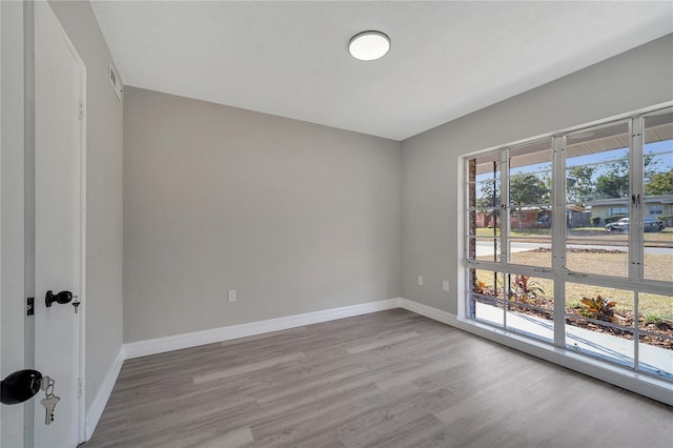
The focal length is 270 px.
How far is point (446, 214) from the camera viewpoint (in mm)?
3656

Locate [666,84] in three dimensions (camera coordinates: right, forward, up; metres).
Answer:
(2.46, 1.99, 1.04)

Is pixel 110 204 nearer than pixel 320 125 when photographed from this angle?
Yes

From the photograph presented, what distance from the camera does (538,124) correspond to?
271cm

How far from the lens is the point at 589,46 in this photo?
2094 mm

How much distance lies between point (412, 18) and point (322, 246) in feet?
8.66

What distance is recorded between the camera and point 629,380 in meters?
2.11

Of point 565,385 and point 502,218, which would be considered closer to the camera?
point 565,385

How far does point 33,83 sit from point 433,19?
85.6 inches

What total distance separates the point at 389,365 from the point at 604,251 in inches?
85.6

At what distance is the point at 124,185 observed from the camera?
8.47ft

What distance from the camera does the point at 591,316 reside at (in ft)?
8.11

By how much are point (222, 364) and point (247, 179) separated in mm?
1963

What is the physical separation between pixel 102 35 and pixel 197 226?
5.59 feet

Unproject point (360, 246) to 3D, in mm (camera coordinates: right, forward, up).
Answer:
(355, 4012, -339)

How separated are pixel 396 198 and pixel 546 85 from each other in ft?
7.36

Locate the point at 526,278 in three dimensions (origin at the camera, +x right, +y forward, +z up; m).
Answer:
(2.09, 2.95, -0.60)

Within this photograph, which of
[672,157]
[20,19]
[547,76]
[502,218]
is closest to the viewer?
[20,19]

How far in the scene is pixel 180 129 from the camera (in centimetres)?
283

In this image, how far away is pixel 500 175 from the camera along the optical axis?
3189mm

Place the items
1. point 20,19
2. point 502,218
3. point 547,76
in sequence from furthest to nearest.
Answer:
point 502,218 > point 547,76 > point 20,19

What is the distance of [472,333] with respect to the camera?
324cm
